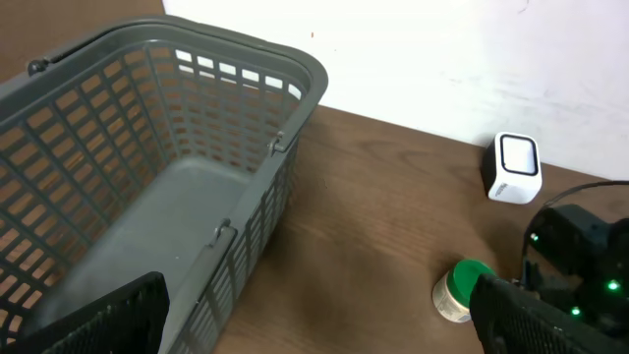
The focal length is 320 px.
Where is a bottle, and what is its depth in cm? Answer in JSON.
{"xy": [453, 289], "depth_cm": 44.1}
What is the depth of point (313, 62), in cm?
39.2
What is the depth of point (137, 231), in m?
0.52
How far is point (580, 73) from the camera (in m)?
0.57
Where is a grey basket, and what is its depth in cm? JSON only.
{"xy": [169, 104], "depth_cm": 51.9}
